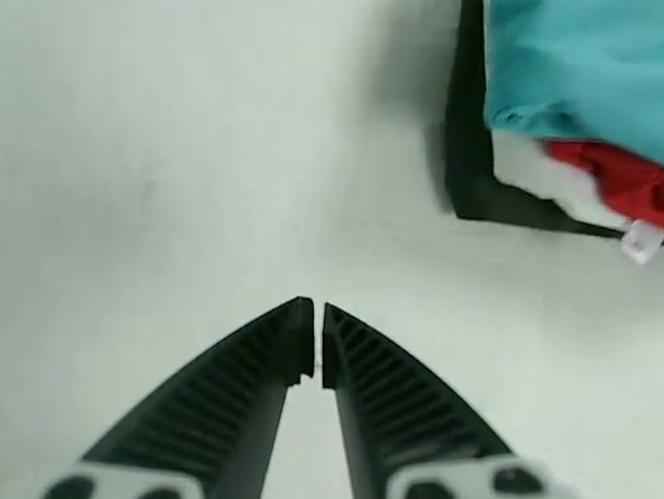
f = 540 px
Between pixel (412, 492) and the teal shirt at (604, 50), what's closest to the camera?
pixel (412, 492)

